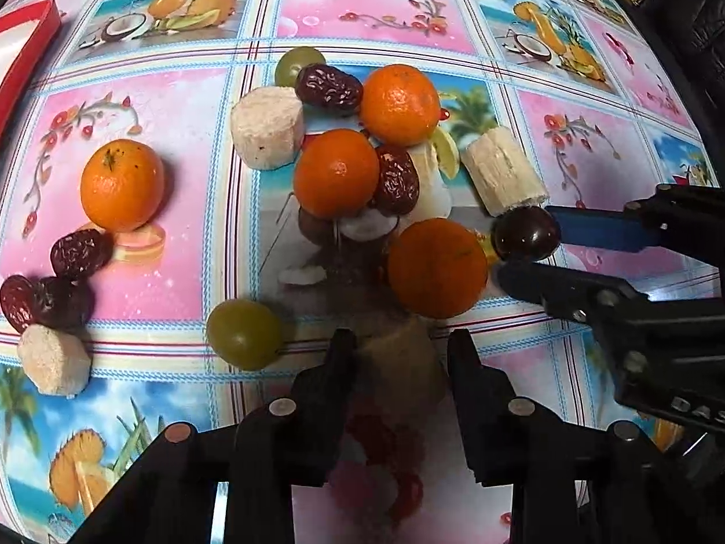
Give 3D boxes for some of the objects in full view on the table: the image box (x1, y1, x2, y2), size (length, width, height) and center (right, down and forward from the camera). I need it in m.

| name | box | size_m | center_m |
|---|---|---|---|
| dried red date | [295, 64, 363, 115] | [0.026, 0.015, 0.032] | [-0.016, -0.069, 0.137] |

